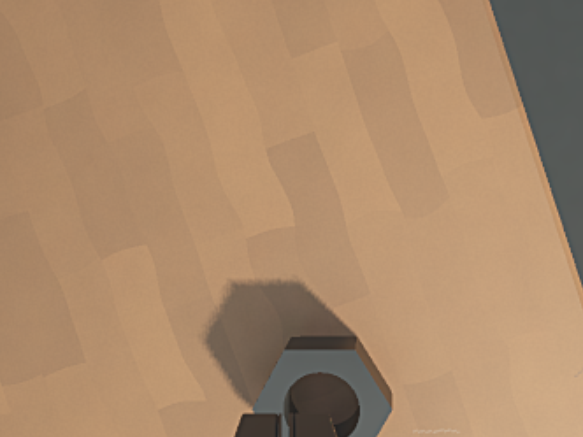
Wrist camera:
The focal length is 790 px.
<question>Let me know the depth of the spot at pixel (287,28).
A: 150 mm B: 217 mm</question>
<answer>B</answer>
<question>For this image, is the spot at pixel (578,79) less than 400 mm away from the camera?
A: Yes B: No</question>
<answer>B</answer>
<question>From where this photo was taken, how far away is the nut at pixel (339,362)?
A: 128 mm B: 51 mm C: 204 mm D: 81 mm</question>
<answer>C</answer>
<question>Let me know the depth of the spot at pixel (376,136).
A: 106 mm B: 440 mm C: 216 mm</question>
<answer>C</answer>
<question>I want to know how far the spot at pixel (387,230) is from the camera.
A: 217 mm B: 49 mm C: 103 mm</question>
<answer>A</answer>
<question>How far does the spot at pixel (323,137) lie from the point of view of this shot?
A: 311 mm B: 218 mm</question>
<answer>B</answer>
